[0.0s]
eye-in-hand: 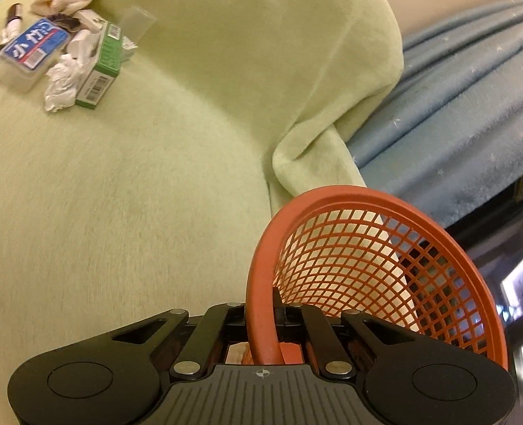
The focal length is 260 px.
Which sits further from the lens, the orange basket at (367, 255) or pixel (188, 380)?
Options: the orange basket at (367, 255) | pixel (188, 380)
the orange basket at (367, 255)
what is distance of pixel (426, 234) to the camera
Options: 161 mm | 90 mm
161 mm
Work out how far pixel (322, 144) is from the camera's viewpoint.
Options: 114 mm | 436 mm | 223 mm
436 mm
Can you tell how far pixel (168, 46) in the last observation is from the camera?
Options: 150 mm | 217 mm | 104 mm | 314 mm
314 mm
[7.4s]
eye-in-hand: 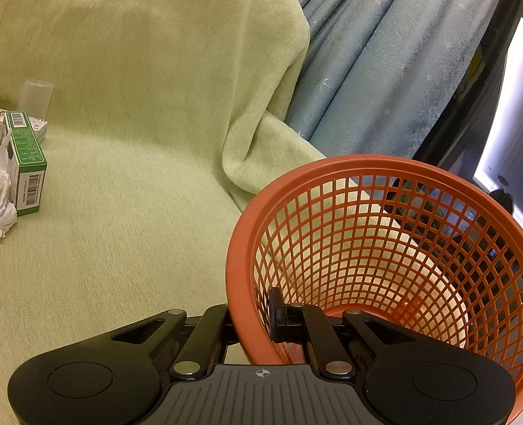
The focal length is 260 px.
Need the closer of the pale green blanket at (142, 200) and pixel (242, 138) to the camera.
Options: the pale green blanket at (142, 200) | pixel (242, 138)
the pale green blanket at (142, 200)
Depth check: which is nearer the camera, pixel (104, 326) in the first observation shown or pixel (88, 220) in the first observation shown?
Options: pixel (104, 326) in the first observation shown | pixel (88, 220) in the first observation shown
pixel (104, 326) in the first observation shown
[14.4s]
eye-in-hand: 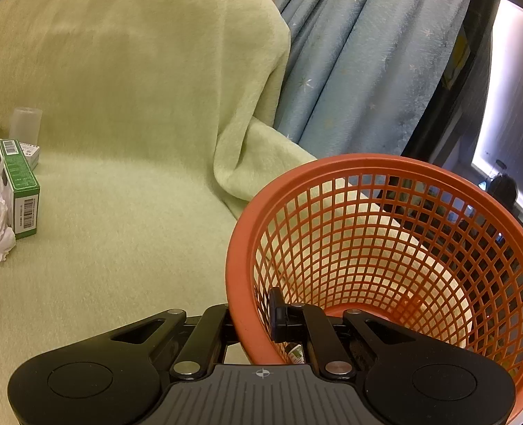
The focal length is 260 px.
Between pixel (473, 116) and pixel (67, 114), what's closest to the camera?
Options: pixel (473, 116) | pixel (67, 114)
pixel (67, 114)
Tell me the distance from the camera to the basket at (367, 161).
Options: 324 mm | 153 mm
153 mm
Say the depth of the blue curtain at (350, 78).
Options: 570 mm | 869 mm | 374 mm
374 mm
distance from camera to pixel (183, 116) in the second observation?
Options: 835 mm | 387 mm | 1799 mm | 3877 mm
387 mm
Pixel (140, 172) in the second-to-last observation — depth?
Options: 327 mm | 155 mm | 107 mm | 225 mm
327 mm
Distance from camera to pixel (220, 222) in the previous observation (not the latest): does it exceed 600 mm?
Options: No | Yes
No
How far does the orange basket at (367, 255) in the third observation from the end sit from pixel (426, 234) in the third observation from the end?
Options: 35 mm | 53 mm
53 mm
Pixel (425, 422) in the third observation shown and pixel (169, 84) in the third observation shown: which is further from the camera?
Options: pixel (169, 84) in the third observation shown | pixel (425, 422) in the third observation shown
pixel (169, 84) in the third observation shown
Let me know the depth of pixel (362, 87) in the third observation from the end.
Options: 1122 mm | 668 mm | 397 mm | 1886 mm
397 mm
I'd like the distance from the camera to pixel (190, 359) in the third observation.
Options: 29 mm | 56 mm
56 mm
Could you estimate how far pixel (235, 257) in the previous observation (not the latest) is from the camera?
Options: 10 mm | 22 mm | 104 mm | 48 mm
104 mm
